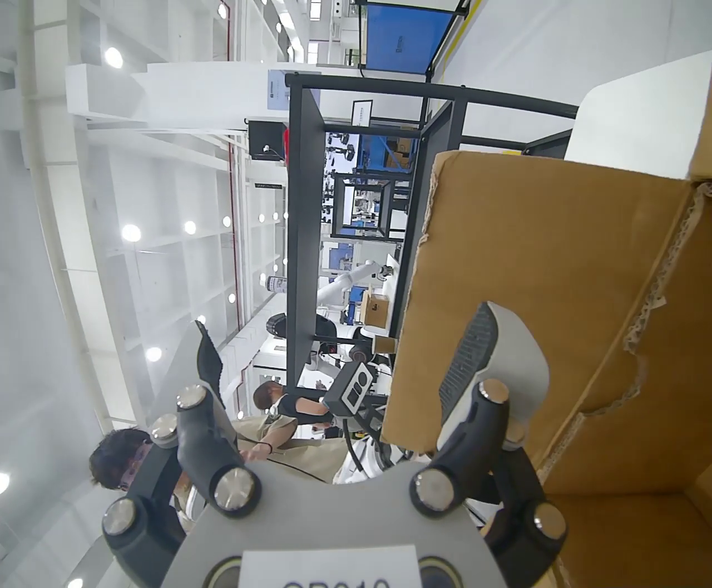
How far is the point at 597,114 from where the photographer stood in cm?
33.6

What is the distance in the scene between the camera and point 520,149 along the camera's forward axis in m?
0.84

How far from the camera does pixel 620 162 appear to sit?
0.30 meters

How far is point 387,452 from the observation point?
335 millimetres
